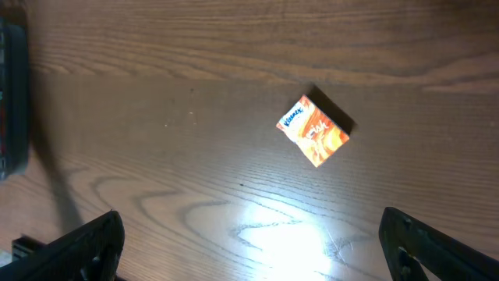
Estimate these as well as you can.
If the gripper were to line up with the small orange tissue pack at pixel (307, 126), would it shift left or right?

Right.

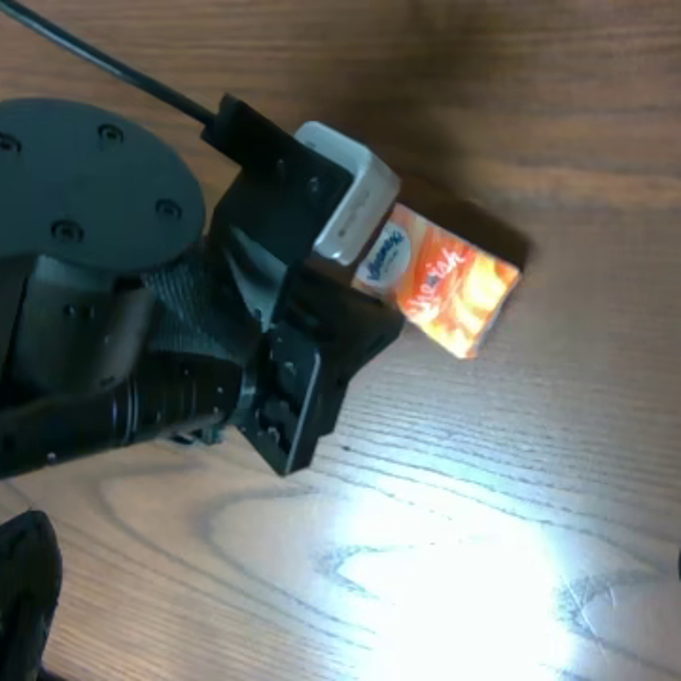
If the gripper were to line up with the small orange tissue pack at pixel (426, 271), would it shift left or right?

Right.

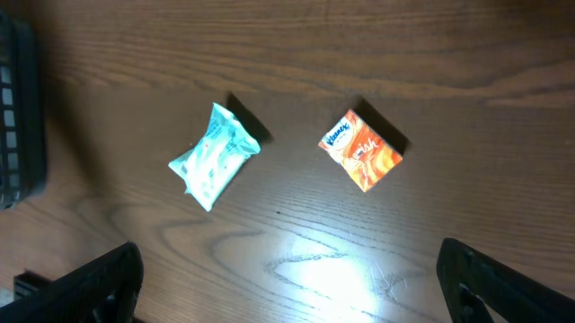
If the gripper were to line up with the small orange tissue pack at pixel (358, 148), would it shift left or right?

Right.

